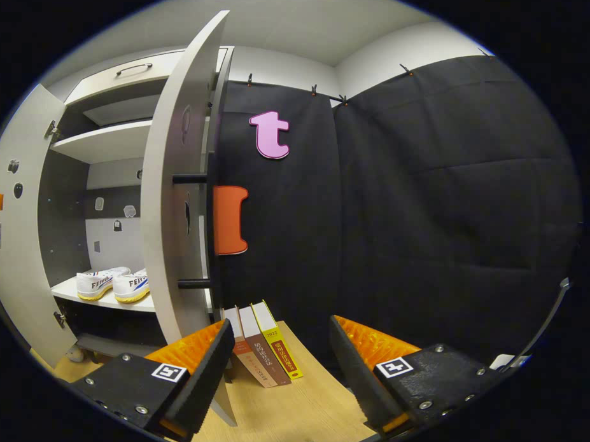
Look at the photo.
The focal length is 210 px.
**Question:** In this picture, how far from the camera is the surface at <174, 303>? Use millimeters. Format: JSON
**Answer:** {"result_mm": 119}

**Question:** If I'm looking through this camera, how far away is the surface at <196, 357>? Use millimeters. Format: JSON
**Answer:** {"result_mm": 79}

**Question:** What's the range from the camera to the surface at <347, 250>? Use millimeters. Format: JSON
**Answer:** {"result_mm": 976}

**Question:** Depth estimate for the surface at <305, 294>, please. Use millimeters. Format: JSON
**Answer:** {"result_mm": 914}

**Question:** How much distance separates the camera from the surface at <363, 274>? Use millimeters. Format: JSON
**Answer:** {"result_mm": 883}

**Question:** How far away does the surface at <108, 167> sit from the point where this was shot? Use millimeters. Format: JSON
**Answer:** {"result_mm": 474}

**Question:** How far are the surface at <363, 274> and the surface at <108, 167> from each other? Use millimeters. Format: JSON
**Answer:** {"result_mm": 1178}

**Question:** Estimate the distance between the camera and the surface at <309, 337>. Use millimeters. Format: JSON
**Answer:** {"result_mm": 921}

